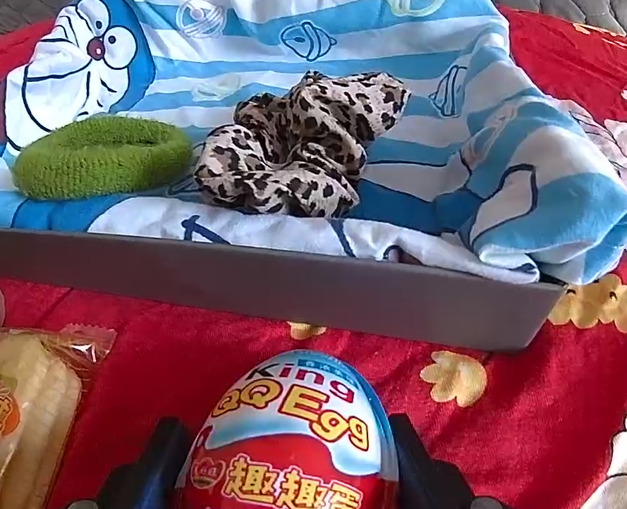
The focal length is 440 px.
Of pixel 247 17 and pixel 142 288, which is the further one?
pixel 247 17

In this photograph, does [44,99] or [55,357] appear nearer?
[55,357]

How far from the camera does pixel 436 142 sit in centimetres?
20.3

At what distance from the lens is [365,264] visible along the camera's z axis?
11.6 cm

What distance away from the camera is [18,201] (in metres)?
0.149

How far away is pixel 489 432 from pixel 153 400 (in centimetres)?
10.5

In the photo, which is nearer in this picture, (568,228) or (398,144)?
(568,228)

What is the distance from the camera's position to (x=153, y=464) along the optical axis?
8.2cm

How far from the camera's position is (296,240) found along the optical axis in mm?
122

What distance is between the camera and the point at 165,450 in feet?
0.287

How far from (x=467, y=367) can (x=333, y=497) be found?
0.073 meters

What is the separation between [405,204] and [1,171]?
0.699ft

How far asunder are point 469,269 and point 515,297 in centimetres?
1.7

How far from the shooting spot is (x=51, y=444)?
0.105 meters

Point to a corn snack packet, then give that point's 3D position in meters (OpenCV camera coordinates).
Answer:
[8,434], at (-0.088, 0.049, 0.094)

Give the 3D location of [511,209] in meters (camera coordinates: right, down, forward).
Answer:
(0.055, -0.014, 0.111)

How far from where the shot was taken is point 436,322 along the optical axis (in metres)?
0.128

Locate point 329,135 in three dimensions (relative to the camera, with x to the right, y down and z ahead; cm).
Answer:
(0.6, -4.2, 14.7)
